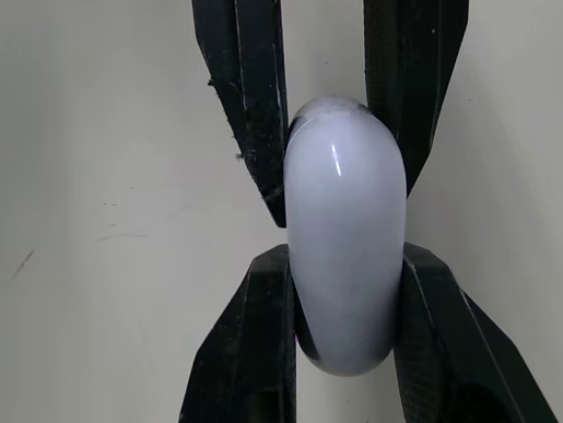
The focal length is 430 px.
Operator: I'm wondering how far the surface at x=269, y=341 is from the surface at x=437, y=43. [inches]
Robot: Looks like 2.4 inches.
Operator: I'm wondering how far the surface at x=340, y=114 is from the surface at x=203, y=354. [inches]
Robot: Looks like 1.7 inches.
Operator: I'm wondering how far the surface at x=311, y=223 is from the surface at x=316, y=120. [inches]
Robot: Looks like 0.7 inches.
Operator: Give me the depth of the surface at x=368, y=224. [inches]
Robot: Depth: 2.7 inches.
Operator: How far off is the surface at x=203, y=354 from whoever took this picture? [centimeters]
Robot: It's 6.6 centimeters away.
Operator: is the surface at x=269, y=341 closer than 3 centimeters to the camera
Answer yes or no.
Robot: No.
